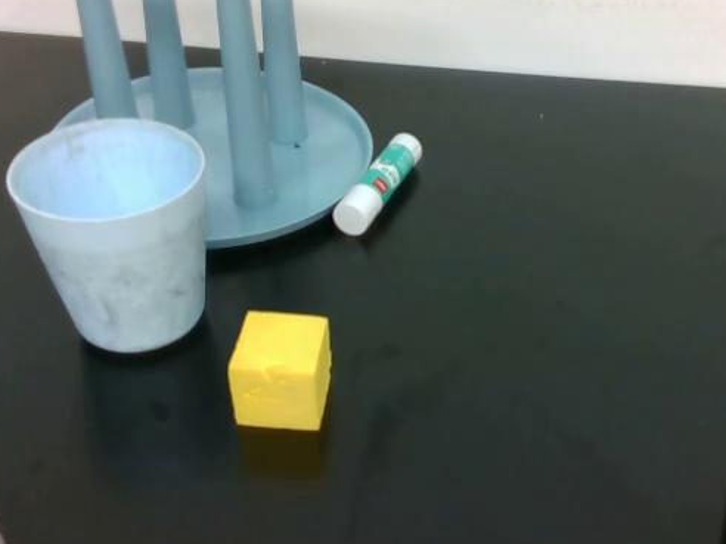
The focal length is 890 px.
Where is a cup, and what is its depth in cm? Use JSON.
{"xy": [111, 236], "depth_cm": 34.3}
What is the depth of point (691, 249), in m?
0.470
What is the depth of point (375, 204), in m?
0.461
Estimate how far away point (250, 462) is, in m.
0.349
